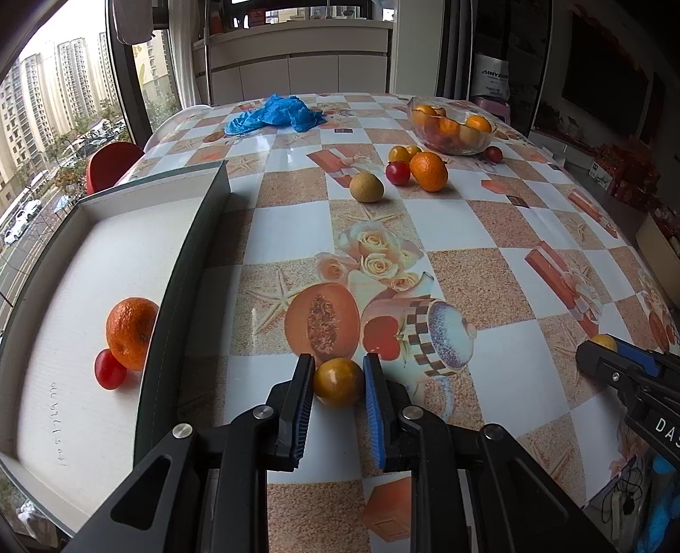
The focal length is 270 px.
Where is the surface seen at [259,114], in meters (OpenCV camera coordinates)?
(-0.128, -0.263, 0.361)

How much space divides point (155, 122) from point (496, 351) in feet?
5.42

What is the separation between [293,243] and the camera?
0.18 meters

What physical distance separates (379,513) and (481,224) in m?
0.21

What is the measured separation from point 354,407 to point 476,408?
6.1 cm

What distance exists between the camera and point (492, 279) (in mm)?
162

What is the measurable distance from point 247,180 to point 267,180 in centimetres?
2.3

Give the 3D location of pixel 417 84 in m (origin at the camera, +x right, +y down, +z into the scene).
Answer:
(0.441, -1.113, 1.202)

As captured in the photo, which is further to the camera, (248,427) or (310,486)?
(310,486)

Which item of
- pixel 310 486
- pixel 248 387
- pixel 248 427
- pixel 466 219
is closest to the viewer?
pixel 248 427

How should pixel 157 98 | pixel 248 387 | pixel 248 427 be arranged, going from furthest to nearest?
pixel 157 98 → pixel 248 387 → pixel 248 427

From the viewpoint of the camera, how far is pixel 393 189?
23.2 cm

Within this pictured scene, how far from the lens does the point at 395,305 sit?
0.15m

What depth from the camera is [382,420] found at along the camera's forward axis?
0.240 feet

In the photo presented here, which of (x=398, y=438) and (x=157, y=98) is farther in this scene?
(x=157, y=98)

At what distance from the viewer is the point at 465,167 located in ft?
0.90

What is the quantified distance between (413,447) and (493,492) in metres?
0.03

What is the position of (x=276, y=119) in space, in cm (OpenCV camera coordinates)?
(-9.4, -23.5, 34.2)

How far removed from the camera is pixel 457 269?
0.552 feet

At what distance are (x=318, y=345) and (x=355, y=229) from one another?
0.307 feet

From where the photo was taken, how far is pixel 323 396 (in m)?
0.10

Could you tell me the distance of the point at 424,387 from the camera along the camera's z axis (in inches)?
4.63

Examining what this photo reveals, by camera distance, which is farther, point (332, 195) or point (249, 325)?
point (332, 195)
